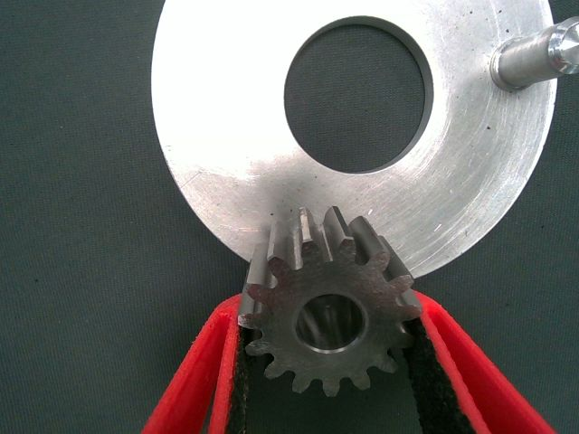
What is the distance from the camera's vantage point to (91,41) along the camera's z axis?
4.44 inches

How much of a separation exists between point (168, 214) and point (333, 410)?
106 millimetres

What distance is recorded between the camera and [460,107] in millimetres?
118

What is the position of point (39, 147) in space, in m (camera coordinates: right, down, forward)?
(-0.087, -0.026, 0.119)

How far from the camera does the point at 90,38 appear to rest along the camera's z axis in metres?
0.113

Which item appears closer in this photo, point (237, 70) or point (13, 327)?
point (237, 70)

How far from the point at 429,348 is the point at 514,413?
1.7 centimetres

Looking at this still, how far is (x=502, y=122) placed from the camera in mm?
119

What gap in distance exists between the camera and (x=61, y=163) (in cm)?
12.0

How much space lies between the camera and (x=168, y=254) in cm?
12.9

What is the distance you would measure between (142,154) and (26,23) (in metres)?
0.053

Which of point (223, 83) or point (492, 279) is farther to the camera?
point (492, 279)

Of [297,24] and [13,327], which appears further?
[13,327]

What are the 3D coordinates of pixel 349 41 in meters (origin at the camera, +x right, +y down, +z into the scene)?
(0.019, -0.062, 0.117)

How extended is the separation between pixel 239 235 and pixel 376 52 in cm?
7.8

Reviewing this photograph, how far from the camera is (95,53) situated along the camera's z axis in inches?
4.47

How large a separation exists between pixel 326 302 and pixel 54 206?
0.344 ft

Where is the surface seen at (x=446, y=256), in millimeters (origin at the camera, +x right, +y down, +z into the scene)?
(57, 12, 129)

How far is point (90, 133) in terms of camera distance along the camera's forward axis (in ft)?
0.389

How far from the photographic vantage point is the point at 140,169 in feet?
0.400

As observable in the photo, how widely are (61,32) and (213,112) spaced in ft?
0.182
